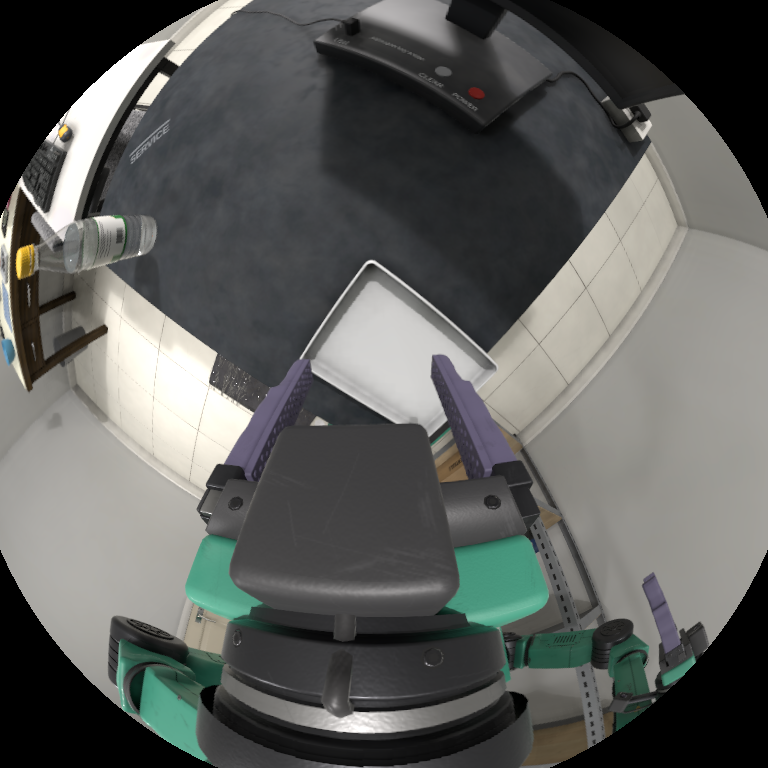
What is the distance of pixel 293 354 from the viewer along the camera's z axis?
1.030 ft

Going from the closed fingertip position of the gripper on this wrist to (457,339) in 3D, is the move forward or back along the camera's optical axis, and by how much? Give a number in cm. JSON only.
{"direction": "forward", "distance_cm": 13.7}

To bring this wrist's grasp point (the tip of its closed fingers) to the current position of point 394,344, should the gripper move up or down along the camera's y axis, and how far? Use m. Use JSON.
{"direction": "up", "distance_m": 0.038}

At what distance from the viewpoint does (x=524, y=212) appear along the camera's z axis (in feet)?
0.733

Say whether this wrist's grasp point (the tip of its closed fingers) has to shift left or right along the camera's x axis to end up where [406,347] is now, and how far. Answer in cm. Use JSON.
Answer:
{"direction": "right", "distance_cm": 3.7}

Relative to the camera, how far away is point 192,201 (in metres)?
0.197

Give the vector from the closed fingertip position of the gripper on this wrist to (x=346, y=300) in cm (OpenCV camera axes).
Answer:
(-3.5, -8.6, 11.1)

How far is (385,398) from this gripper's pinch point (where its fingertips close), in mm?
182

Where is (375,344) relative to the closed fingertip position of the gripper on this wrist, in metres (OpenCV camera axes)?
(-0.002, -0.038, 0.139)

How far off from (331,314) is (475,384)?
0.682 ft

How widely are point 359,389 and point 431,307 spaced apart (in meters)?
0.145

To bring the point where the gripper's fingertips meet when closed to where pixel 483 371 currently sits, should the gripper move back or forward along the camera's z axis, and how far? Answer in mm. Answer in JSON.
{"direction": "forward", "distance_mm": 158}

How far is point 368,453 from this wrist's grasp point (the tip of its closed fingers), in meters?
0.127

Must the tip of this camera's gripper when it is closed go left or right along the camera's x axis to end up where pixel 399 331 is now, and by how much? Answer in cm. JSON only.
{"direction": "right", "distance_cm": 2.7}

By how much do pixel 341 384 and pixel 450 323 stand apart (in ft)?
0.507

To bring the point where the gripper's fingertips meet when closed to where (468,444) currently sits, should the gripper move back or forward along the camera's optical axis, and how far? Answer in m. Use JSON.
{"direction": "back", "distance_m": 0.073}

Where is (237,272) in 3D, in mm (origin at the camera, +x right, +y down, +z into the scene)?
(-182, -139, 255)

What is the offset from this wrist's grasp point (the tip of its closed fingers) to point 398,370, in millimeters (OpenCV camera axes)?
(27, -6, 158)

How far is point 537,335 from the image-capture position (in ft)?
3.384

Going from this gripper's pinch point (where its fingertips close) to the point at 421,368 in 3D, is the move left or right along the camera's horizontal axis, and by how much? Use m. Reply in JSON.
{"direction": "right", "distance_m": 0.057}
